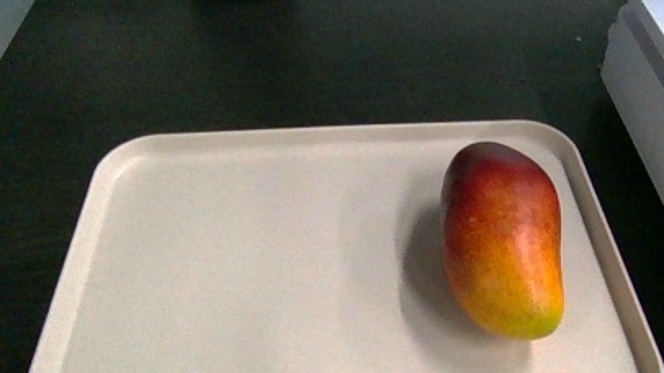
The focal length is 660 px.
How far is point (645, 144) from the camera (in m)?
0.405
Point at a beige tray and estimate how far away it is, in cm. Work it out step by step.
Location: (246, 306)
Endpoints: (49, 306), (628, 276)
Span in pixels = √((628 - 49)² + (306 - 276)²) = 580 px
Real span ≈ 30.3 cm
Distance from the camera = focal length · real span / span in pixels = 660 · 30.3 / 580 = 34.5 cm
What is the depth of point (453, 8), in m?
0.563
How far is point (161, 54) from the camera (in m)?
0.509
